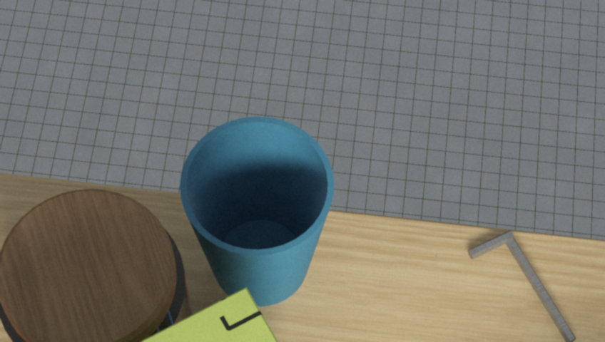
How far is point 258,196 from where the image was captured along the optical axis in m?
0.742

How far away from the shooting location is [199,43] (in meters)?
1.779

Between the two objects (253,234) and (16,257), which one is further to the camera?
(253,234)

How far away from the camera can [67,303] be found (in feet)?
1.974

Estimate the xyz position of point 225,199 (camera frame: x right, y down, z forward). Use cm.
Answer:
(-4.0, 1.4, 73.1)

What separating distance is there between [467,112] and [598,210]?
197mm

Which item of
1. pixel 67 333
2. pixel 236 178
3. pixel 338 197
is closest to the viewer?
pixel 67 333

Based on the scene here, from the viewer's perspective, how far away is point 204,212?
713mm

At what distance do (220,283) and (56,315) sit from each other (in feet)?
0.492

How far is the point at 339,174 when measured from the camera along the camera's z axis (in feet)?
5.579

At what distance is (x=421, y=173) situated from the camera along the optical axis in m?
1.702

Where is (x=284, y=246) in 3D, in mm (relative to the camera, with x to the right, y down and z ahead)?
(-8, 35, 656)

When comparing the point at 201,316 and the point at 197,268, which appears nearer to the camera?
the point at 201,316

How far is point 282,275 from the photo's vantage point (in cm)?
69.5

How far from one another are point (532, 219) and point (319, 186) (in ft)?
3.351

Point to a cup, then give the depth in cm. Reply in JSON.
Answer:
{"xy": [257, 204], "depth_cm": 74.9}

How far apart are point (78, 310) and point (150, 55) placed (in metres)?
1.192

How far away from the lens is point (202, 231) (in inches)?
25.95
